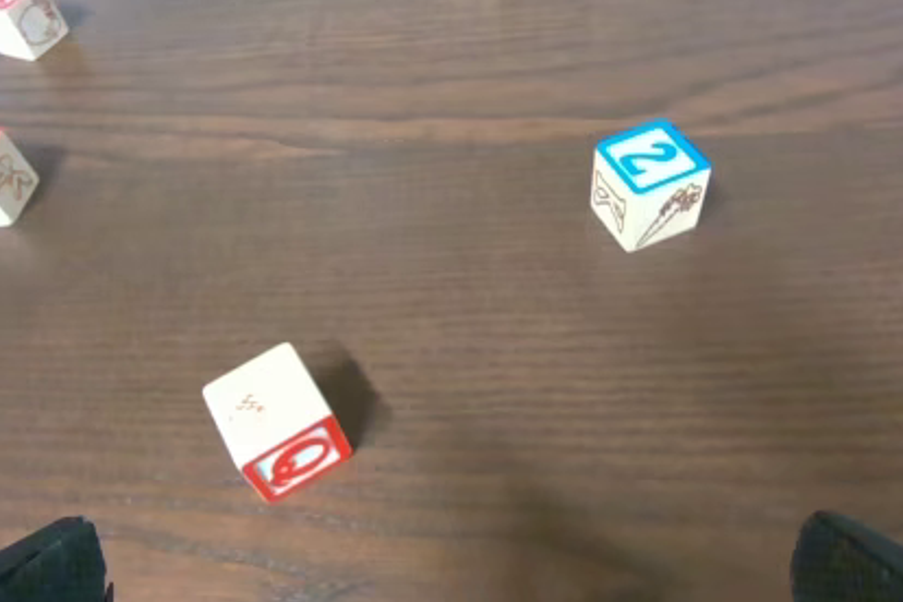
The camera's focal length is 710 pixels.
Should the TCP slide left or right to align with the white cube at (x=651, y=175)? right
Gripper needs to go left or right to reach the block at (x=273, y=415)? left
gripper pushed 6 cm where it points... still short of the block at (x=273, y=415)? Yes or no? yes
The white cube at (x=651, y=175): still ahead of the fingertips after they advance 40 cm in the direction they face? Yes or no? no
Up or down, in the image from the gripper's camera, to point the fingers at the white cube at (x=651, y=175)? up
